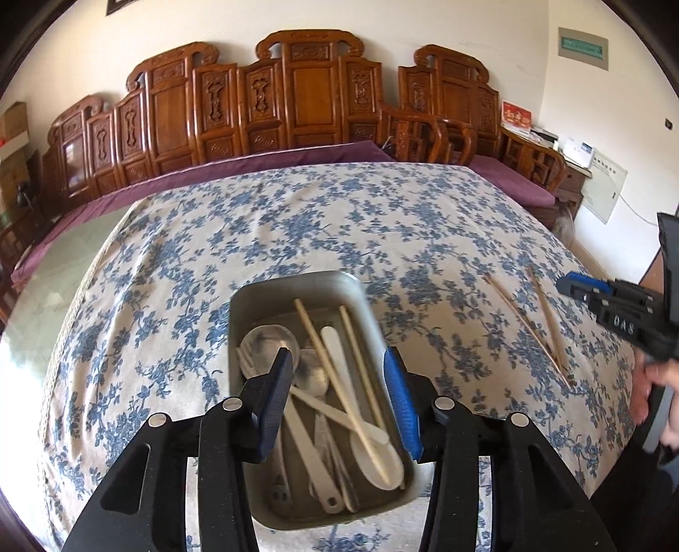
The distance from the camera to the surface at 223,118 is 94 cm.
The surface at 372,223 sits 41 cm from the camera.
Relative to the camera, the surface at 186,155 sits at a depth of 98 cm.
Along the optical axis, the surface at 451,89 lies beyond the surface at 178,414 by 85 cm.
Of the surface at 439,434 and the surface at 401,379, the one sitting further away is the surface at 401,379.
